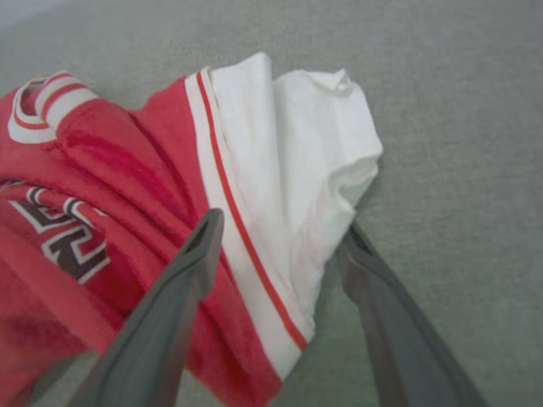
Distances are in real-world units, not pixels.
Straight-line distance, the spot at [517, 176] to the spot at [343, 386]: 12.3 cm.
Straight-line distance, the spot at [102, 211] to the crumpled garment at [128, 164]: 2.7 cm.
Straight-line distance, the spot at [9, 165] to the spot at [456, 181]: 22.3 cm.
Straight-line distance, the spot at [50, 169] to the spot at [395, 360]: 16.6 cm.
